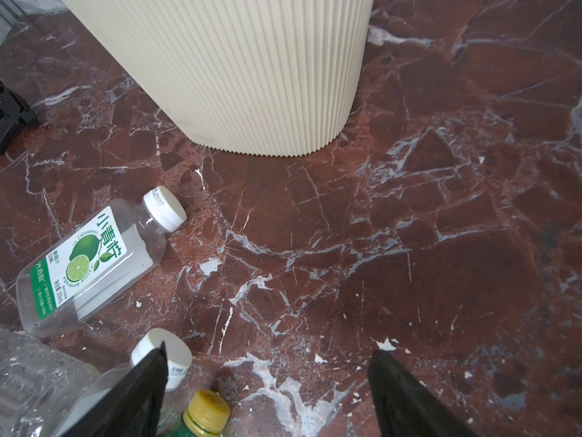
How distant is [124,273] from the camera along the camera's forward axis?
20.1 cm

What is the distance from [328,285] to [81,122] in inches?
14.99

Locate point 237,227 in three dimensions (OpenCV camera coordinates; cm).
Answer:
(-5.3, 0.8, 23.4)

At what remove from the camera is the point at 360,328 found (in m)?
0.196

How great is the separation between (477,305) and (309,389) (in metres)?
0.135

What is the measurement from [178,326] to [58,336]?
132mm

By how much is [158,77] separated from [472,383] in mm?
297

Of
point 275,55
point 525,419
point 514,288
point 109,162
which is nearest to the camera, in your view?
point 275,55

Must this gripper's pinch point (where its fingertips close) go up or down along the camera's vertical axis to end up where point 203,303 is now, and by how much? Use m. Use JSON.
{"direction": "down", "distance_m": 0.021}

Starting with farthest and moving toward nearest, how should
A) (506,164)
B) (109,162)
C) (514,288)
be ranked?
(109,162), (506,164), (514,288)

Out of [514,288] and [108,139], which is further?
[108,139]

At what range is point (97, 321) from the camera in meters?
0.220

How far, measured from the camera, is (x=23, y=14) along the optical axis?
46.2 centimetres

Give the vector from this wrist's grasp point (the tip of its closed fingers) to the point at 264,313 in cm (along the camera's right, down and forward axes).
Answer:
(-1.2, 2.4, 11.3)

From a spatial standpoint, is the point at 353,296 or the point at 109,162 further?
the point at 109,162

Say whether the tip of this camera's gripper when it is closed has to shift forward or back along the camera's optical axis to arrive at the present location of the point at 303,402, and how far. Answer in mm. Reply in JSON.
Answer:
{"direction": "forward", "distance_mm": 91}

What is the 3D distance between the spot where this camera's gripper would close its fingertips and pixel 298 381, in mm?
116

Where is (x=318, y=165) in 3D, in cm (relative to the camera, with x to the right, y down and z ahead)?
(2.5, -4.8, 24.4)

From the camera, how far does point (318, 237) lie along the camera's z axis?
222mm

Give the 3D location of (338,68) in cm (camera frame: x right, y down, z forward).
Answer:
(3.1, -9.6, 17.4)

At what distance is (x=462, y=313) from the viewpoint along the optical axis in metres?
0.192

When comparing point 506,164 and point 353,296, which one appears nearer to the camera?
point 353,296

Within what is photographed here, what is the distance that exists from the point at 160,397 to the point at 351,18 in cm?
19.9

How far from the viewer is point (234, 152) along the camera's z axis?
26.1 centimetres

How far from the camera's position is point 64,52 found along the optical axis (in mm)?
369

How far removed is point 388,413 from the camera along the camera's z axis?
3.33 inches
